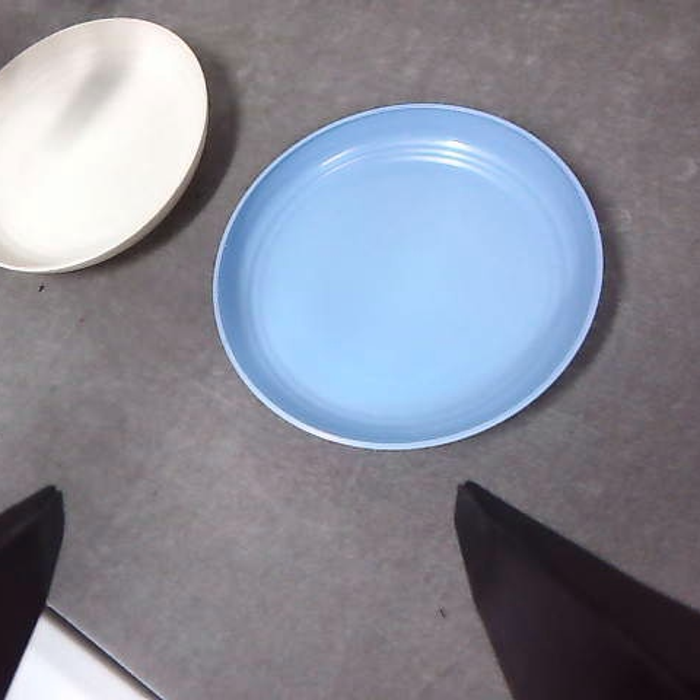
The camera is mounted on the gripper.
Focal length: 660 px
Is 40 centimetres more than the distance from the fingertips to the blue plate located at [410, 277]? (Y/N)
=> Y.
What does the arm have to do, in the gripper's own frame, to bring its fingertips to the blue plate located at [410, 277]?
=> Right by 8.3 centimetres / down by 2.3 centimetres / forward by 24.8 centimetres.
